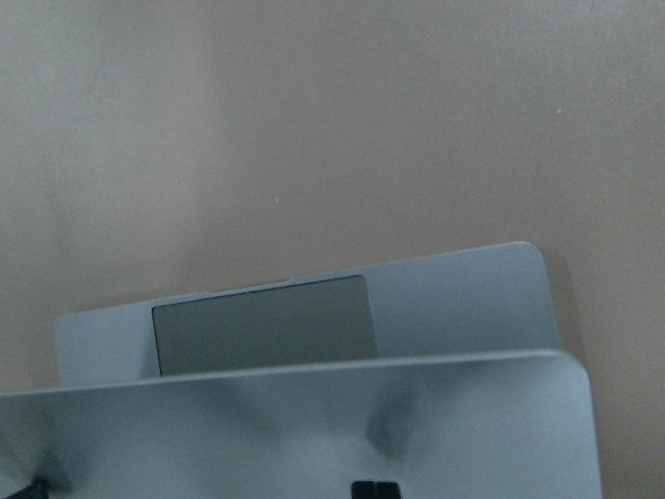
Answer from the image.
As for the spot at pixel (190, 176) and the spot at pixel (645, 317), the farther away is the spot at pixel (190, 176).
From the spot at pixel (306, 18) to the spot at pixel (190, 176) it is 10.2 centimeters.
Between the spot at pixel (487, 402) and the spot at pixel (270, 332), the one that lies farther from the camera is the spot at pixel (270, 332).
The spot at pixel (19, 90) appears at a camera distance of 30.5 centimeters.
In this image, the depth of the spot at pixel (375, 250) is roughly 22.7 centimeters.
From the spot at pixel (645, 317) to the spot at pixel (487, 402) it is 8.3 centimeters.
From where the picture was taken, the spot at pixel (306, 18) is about 24.0 centimeters away.
